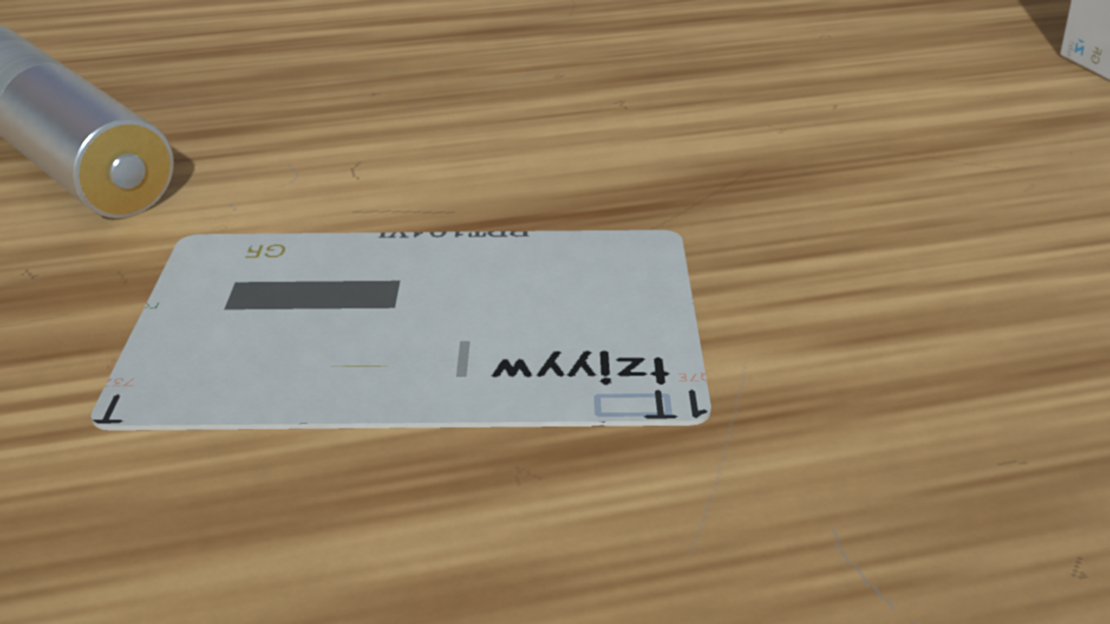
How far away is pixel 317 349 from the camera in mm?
192

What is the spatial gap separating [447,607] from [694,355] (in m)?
0.059

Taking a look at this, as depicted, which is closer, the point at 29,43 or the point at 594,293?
the point at 594,293

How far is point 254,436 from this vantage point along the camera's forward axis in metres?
0.176

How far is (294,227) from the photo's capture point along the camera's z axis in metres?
0.226

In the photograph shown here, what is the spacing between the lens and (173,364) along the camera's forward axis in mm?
189

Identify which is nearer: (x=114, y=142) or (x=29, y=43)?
(x=114, y=142)

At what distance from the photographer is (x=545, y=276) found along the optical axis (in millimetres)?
209

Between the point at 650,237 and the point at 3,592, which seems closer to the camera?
the point at 3,592

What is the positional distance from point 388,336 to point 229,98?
104 millimetres

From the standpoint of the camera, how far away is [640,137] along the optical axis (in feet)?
0.839

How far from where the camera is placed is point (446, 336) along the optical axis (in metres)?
0.195

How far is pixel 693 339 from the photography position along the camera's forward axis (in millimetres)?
193

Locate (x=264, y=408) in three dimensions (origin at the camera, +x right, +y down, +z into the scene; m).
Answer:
(-0.040, 0.013, 0.180)

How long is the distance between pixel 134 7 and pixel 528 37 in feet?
0.335

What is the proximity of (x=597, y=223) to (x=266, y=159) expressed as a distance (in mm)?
69

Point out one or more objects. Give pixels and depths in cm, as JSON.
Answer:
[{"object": "card", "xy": [414, 334], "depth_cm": 19.5}]

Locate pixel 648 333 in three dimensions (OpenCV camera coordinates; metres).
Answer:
(0.014, 0.003, 0.195)
